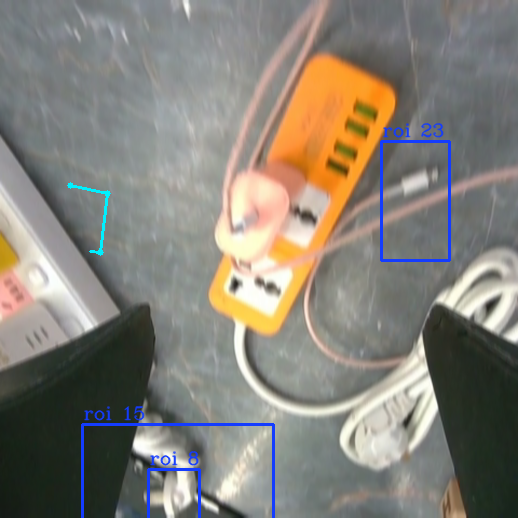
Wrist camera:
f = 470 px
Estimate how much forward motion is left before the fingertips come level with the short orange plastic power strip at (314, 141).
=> About 11.8 centimeters
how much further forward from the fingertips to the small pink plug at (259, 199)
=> About 7.4 centimeters
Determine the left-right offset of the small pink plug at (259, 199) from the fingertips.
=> Left by 1.4 centimeters
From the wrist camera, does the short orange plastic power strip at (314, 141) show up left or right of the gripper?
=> Right
